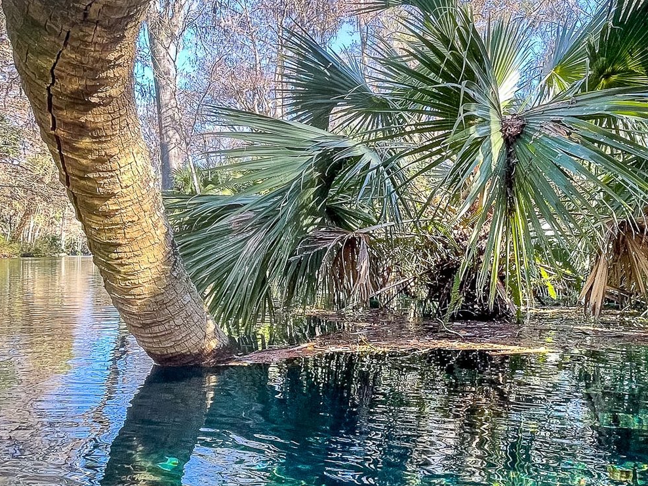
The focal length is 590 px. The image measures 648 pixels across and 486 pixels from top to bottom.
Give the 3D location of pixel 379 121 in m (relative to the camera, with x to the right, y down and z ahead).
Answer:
(0.46, -0.95, 4.60)

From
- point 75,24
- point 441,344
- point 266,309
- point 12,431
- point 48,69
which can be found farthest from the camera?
point 266,309

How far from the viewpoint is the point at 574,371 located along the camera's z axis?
144 inches

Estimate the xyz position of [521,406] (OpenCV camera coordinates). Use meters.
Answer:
(1.03, 0.85, 2.91)

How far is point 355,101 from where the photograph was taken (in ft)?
14.7

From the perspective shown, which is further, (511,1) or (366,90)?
(511,1)

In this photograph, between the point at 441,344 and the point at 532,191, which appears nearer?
the point at 532,191

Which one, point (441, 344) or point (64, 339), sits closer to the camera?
point (441, 344)

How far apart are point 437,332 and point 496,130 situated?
1.73 meters

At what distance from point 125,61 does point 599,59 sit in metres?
2.49

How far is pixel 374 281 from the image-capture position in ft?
13.9

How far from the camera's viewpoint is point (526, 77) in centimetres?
382

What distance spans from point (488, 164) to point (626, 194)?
1174mm

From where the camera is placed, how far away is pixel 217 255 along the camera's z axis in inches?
167

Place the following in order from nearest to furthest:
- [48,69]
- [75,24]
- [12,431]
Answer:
[75,24] → [48,69] → [12,431]

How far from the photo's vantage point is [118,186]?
314 cm

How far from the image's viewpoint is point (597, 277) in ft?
10.7

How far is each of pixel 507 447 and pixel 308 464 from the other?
0.81m

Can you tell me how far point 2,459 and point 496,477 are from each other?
6.19 ft

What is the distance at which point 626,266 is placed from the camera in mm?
3393

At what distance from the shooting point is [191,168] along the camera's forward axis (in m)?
5.90

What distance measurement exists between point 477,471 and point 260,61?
14988mm

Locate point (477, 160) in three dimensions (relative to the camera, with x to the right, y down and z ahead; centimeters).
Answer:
(77, -41, 281)
